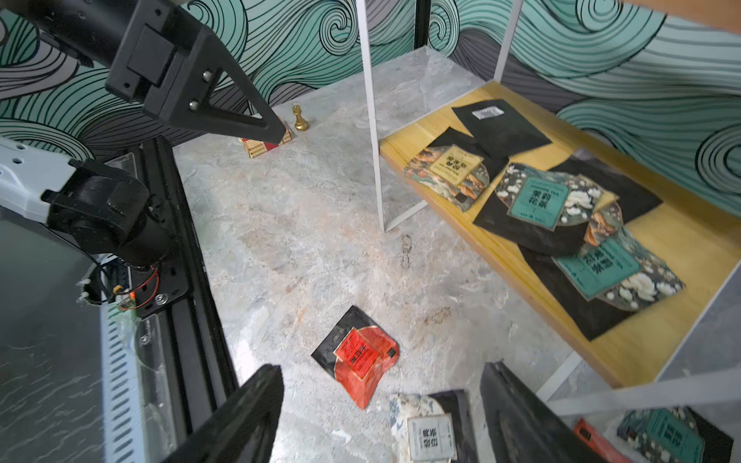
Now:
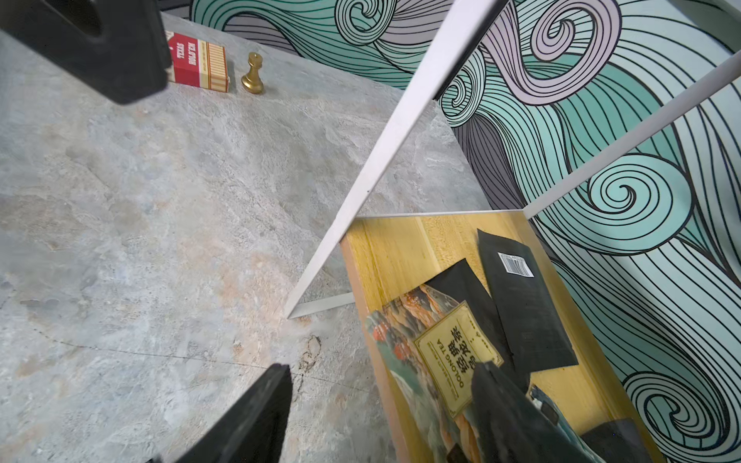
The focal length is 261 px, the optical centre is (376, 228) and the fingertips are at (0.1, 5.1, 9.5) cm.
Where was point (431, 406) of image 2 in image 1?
[442, 185]
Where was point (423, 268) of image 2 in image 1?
[424, 142]
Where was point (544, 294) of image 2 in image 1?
[515, 117]
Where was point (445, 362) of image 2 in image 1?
[446, 169]
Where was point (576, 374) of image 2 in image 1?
[550, 147]
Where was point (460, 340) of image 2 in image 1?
[453, 159]
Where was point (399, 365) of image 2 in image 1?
[422, 178]
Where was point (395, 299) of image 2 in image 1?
[412, 158]
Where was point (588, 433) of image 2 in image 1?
[553, 167]
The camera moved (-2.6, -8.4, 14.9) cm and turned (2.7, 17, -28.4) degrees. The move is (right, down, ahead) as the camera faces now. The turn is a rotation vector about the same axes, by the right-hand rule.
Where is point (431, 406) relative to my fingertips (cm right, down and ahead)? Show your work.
Match in image 1: (442, 185)
Lens distortion: small, but non-square pixels can throw off triangulation
Depth by eye ~ 12.0 cm
Right of the camera ~ 2.5 cm
Down from the camera ~ 7.6 cm
From the fingertips = (right, down, depth) - fingertips = (2.5, 7.6, 12.0) - (0.1, 5.1, 9.5) = (2.4, 2.5, 2.5) cm
Would closing now pinch that exact spot? no
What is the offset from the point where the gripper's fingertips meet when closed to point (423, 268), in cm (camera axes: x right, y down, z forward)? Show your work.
Match in image 1: (424, 142)
Lens distortion: small, but non-square pixels can throw off triangulation
Depth by eye ~ 15.6 cm
Right of the camera ~ 2.8 cm
Down from the camera ~ 2.2 cm
From the fingertips = (right, down, depth) - fingertips = (2.8, 2.2, 15.6) - (0.1, 5.1, 9.5) = (2.7, -2.9, 6.1) cm
Would closing now pinch that exact spot? no
